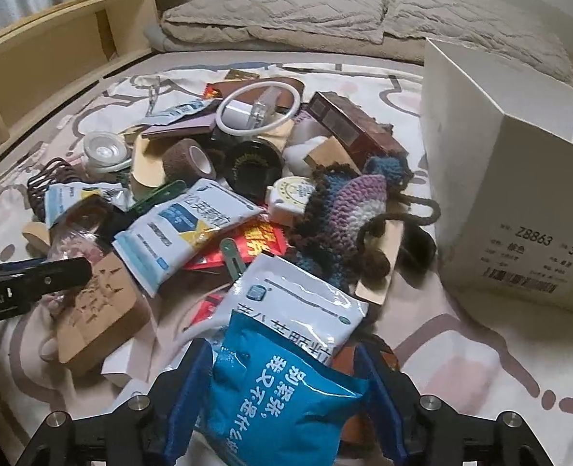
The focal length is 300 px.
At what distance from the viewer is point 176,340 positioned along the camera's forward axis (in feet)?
0.459

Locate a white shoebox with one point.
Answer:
[537, 205]

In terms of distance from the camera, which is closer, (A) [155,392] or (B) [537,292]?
(A) [155,392]

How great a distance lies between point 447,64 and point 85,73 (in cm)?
120.4

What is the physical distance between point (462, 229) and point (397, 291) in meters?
0.054

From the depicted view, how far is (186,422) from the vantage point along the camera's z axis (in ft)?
0.236

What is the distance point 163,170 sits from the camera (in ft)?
0.746

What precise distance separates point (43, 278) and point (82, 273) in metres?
0.030

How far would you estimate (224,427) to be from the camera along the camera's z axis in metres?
0.093

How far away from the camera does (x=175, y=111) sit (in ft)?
0.902

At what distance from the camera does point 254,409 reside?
0.091m

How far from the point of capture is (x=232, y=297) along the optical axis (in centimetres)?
15.3

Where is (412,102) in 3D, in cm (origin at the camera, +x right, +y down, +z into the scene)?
(18.9, -20.3, 39.3)

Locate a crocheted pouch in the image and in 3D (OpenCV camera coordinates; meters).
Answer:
(349, 212), at (0.036, -0.012, 0.170)

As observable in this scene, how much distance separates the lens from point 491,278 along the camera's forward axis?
0.504 ft

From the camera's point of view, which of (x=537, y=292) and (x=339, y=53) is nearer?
(x=537, y=292)

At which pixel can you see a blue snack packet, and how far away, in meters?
[282, 419], 0.086 meters

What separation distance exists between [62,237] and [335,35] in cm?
81.4

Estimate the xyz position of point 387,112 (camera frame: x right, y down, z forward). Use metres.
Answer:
(0.135, -0.166, 0.366)

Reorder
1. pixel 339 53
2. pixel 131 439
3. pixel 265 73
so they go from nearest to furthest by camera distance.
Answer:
pixel 131 439 < pixel 265 73 < pixel 339 53
